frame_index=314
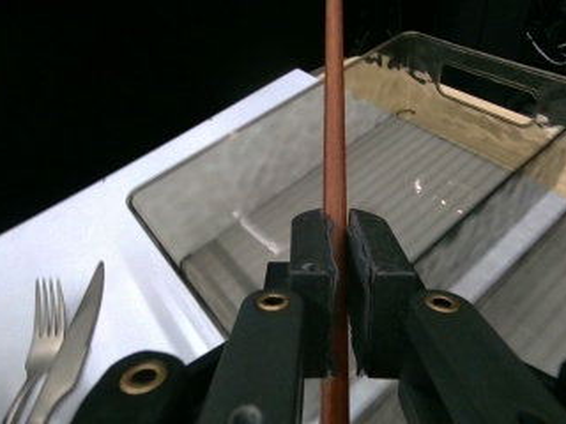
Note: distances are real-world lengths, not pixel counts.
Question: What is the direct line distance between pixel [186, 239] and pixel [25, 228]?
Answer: 17.0 cm

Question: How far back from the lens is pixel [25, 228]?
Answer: 34.8 cm

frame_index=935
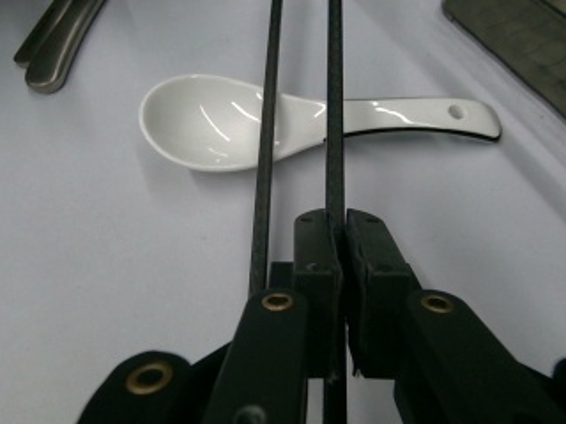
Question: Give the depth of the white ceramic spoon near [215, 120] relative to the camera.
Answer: 15.1 cm

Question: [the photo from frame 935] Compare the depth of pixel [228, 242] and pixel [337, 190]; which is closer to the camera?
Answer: pixel [337, 190]

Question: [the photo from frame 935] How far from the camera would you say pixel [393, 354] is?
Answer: 7.2 cm

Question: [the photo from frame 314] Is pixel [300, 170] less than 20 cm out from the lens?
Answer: no

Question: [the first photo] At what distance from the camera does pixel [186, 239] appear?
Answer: 28.5 cm

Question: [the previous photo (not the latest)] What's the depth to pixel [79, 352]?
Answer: 25.6 cm

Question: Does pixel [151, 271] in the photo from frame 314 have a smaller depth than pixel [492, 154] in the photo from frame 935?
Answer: no

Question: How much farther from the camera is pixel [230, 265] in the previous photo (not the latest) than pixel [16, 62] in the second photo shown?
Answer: 9.0 cm

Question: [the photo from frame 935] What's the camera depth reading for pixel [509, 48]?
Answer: 15.2 cm

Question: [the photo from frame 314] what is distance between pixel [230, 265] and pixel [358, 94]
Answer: 17.5 cm

